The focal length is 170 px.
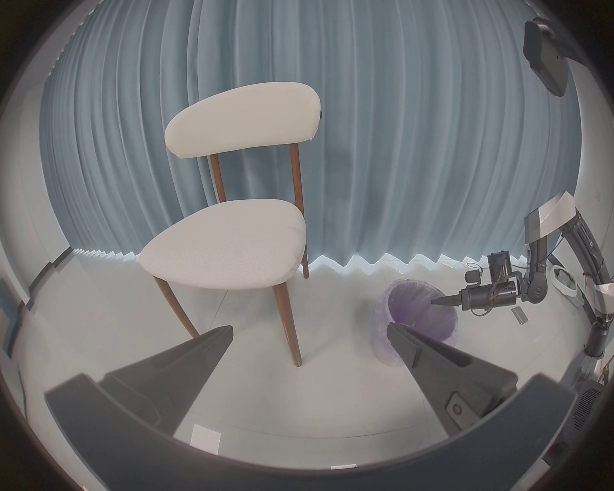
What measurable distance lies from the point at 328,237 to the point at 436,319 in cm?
58.0

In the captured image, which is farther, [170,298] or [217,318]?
[217,318]

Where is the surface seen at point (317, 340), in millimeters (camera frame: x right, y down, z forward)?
(39, 348, 557)

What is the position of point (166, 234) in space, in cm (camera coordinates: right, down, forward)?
(-36.2, -3.0, 34.7)

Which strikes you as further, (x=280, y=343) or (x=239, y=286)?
(x=280, y=343)

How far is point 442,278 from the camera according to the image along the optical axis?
2.541 ft

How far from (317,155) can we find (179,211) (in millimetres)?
752

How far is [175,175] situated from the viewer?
599 millimetres

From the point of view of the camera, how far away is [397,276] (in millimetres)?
817

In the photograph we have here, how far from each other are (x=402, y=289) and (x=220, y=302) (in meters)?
0.750

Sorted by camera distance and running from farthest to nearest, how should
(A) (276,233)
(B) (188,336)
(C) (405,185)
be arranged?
1. (C) (405,185)
2. (B) (188,336)
3. (A) (276,233)

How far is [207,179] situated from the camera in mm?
618

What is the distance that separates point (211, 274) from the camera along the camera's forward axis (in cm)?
24.5

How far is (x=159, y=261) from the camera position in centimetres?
26.8

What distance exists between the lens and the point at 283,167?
0.664m

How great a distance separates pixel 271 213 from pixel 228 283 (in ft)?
0.752

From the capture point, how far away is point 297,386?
426mm

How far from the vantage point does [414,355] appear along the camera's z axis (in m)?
0.061

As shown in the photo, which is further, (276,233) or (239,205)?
(239,205)

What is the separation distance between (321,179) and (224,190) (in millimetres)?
407

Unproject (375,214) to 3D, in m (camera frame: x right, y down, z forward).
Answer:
(0.309, -0.146, 0.711)

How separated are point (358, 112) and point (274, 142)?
1.056ft

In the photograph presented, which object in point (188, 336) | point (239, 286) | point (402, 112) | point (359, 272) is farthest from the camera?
point (359, 272)
